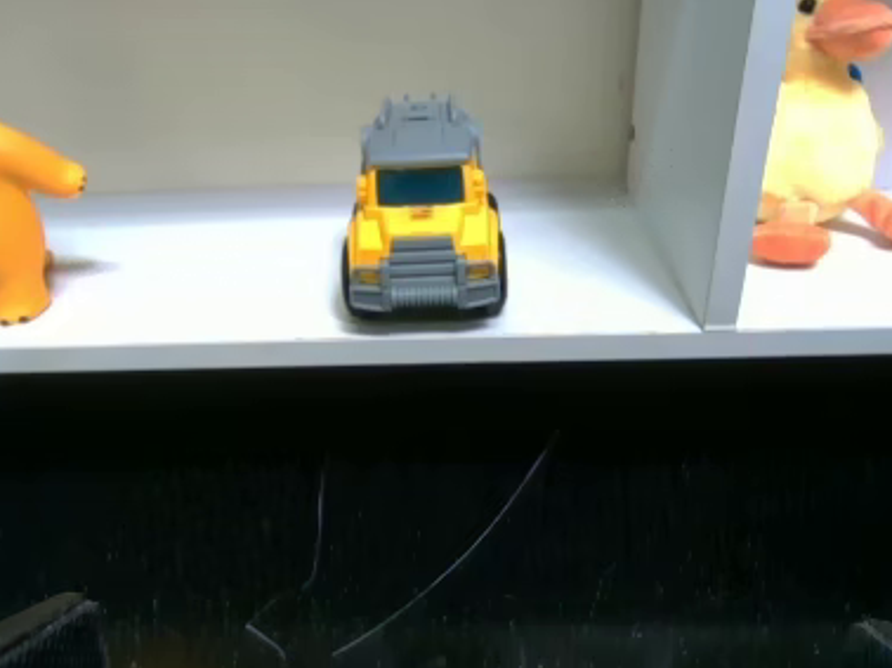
**For a two-finger grasp, how wide is the toy truck?**
2.1 in

**From the camera, how far is the toy truck?**
10.9 in

**Estimate the camera's range to the yellow plush duck.**
13.0 in

